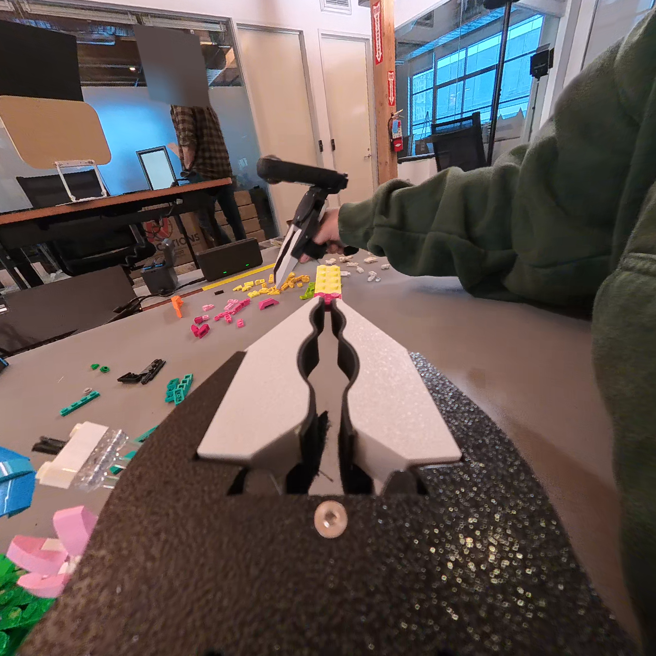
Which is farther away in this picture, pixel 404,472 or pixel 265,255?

pixel 265,255

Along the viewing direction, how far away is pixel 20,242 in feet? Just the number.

4.0

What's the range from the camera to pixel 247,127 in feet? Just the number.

11.8

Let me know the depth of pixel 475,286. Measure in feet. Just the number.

1.1

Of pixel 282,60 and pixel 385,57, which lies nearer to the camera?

pixel 385,57

